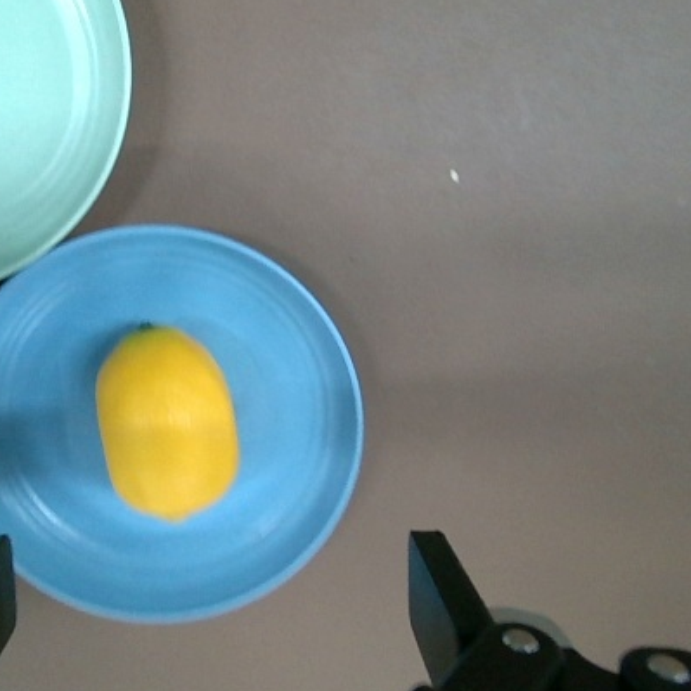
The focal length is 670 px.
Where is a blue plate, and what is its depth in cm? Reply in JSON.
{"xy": [33, 484], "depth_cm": 33.6}
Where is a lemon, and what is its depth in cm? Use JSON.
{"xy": [165, 400], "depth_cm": 28.1}
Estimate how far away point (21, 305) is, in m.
0.31
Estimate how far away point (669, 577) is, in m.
0.37
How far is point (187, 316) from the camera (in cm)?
32.9
